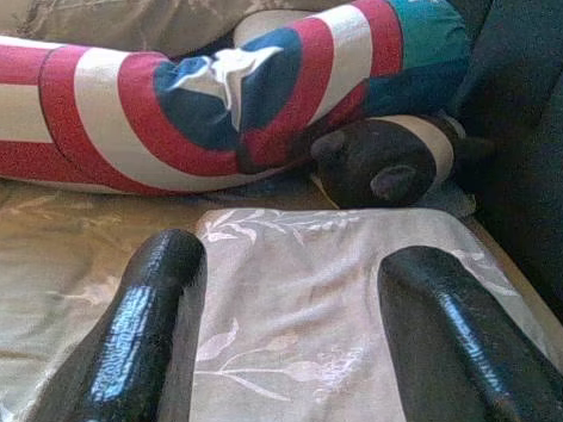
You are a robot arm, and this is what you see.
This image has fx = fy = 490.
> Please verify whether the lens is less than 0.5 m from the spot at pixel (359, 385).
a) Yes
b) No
a) Yes
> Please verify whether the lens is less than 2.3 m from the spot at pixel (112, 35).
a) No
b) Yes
b) Yes
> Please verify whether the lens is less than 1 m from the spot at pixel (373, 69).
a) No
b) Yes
b) Yes
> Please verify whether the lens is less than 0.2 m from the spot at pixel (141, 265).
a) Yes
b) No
a) Yes
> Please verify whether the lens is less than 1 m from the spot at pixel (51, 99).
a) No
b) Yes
b) Yes
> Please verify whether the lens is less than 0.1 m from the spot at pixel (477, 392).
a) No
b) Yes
b) Yes
